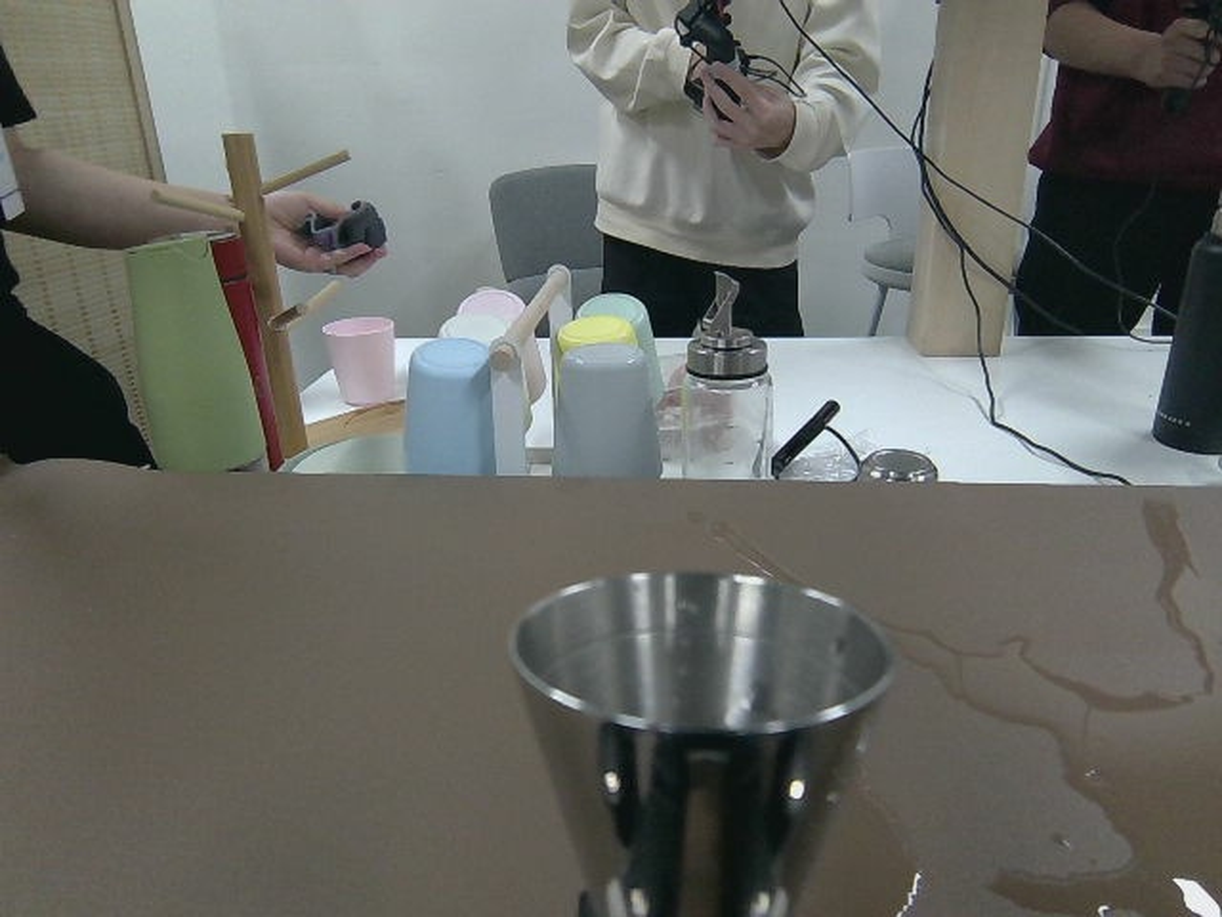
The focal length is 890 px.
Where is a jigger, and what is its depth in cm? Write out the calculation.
Position in the image: (715, 791)
Opposite edges: (541, 745), (862, 745)
Span in the image = 862 - 541 = 321 px
Physical span: about 6.7 cm
Depth = focal length * physical span / span in the image = 890 * 6.7 / 321 = 18.6 cm
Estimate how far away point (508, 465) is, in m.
0.56
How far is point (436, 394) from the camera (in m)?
0.56
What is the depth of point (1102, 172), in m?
1.26
